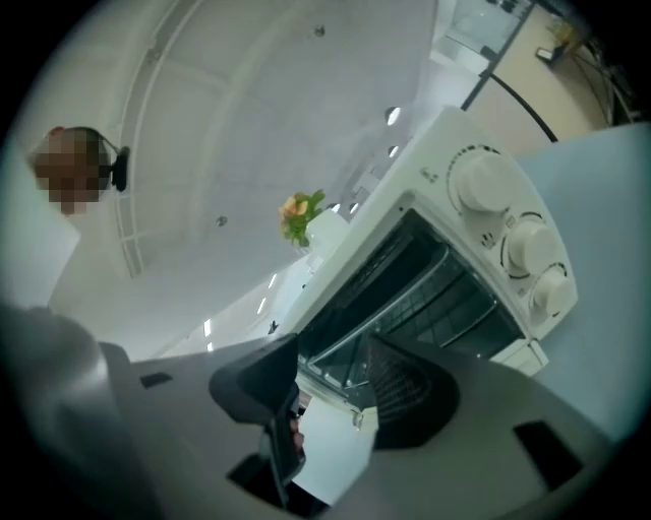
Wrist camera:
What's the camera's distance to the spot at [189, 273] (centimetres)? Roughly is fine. 208 cm
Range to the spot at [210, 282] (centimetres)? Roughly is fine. 227 cm
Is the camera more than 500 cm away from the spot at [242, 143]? No
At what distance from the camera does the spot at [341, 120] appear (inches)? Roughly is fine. 119 in
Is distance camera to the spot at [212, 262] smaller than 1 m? No
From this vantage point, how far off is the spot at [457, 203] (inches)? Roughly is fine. 3 in
